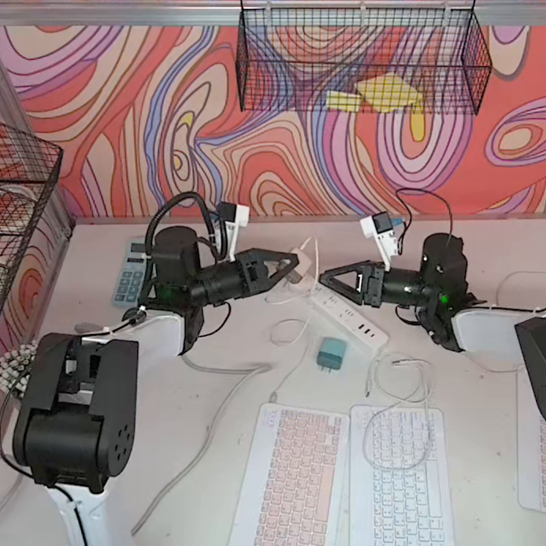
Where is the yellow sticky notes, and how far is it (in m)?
(384, 93), 0.933 m
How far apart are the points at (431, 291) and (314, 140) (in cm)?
42.9
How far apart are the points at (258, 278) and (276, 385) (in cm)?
22.7
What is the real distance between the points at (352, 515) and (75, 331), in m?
0.575
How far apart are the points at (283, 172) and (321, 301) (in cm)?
29.5
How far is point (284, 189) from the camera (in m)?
1.216
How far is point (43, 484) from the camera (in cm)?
54.4
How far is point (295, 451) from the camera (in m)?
0.907
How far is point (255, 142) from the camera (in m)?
1.124
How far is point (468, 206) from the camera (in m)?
1.262
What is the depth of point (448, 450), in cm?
90.8
